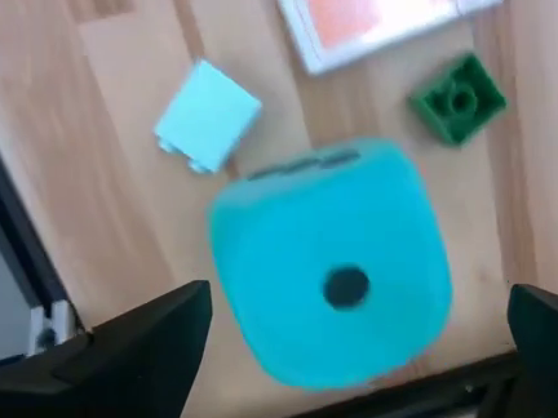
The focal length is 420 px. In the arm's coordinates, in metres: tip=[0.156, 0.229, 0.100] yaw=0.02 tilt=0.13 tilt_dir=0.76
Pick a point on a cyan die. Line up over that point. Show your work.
Cyan die: at (330, 257)
Spot straight below the gripper: (344, 255)
Offset right in the picture ≈ -0.005 m
Offset up in the picture ≈ 0.000 m
Picture right, in the arm's axes = (cos(yaw), sin(yaw)) = (cos(0.02), sin(0.02)) = (1.000, 0.020)
Picture up, in the arm's axes = (-sin(yaw), cos(yaw)) = (-0.020, 1.000)
Move = offset right · picture right + offset up · picture up = -0.005 · (1.000, 0.020) + 0.000 · (-0.020, 1.000) = (-0.005, 0.000) m
New position = tip + move = (0.156, 0.229) + (-0.005, 0.000) = (0.151, 0.229) m
Distance to move = √((-0.005)² + 0.000²) = 0.005 m
Lined up before moving (within 0.02 m)? 0.005 < 0.02, so yes
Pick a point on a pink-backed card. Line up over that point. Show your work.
Pink-backed card: at (388, 19)
Spot straight below the gripper: (344, 255)
Offset right in the picture ≈ 0.027 m
Offset up in the picture ≈ 0.085 m
Picture right, in the arm's axes = (cos(yaw), sin(yaw)) = (cos(0.02), sin(0.02)) = (1.000, 0.020)
Picture up, in the arm's axes = (-sin(yaw), cos(yaw)) = (-0.020, 1.000)
Move = offset right · picture right + offset up · picture up = 0.027 · (1.000, 0.020) + 0.085 · (-0.020, 1.000) = (0.025, 0.086) m
New position = tip + move = (0.156, 0.229) + (0.025, 0.086) = (0.181, 0.315) m
Distance to move = √(0.025² + 0.086²) = 0.090 m
Lined up before moving (within 0.02 m)? 0.090 ≥ 0.02, so no
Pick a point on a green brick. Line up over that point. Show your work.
Green brick: at (459, 99)
Spot straight below the gripper: (344, 255)
Offset right in the picture ≈ 0.063 m
Offset up in the picture ≈ 0.053 m
Picture right, in the arm's axes = (cos(yaw), sin(yaw)) = (cos(0.02), sin(0.02)) = (1.000, 0.020)
Picture up, in the arm's axes = (-sin(yaw), cos(yaw)) = (-0.020, 1.000)
Move = offset right · picture right + offset up · picture up = 0.063 · (1.000, 0.020) + 0.053 · (-0.020, 1.000) = (0.062, 0.054) m
New position = tip + move = (0.156, 0.229) + (0.062, 0.054) = (0.218, 0.283) m
Distance to move = √(0.062² + 0.054²) = 0.082 m
Lined up before moving (within 0.02 m)? 0.082 ≥ 0.02, so no
